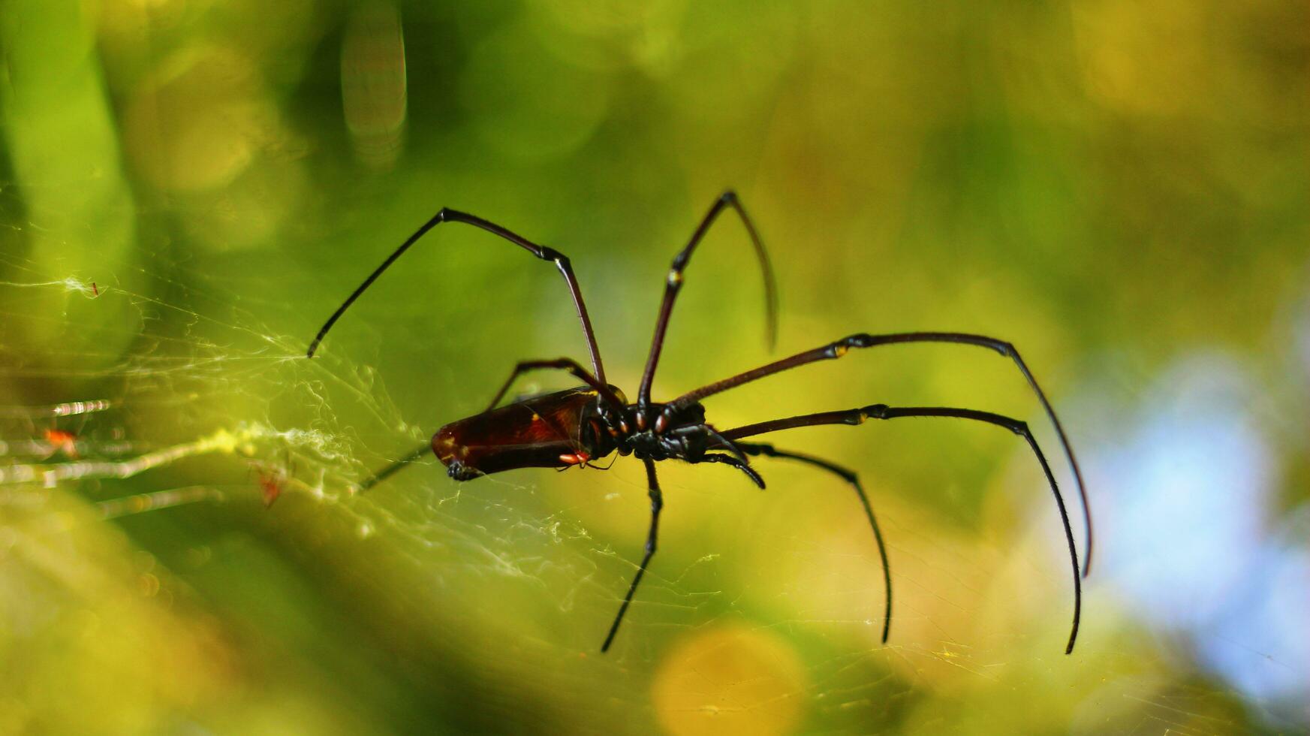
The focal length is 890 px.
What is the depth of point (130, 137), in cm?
19.7
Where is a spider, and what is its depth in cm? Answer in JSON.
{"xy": [679, 419], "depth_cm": 15.0}
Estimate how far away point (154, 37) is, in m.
0.197
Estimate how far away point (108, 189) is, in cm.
18.8
